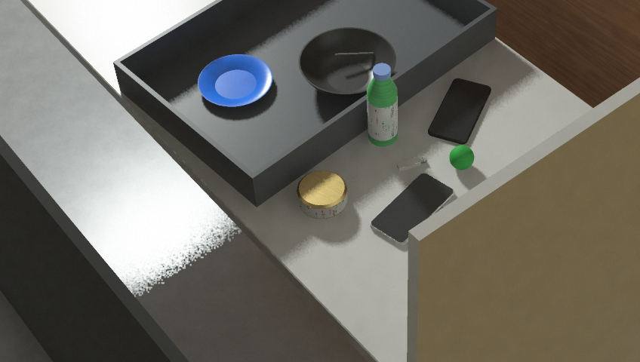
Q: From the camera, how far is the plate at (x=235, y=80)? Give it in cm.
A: 215 cm
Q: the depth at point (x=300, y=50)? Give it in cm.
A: 220 cm
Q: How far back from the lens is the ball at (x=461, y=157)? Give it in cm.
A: 196 cm
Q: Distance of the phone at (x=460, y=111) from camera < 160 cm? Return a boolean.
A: False
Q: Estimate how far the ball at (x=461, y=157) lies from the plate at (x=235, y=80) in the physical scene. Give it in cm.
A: 47 cm
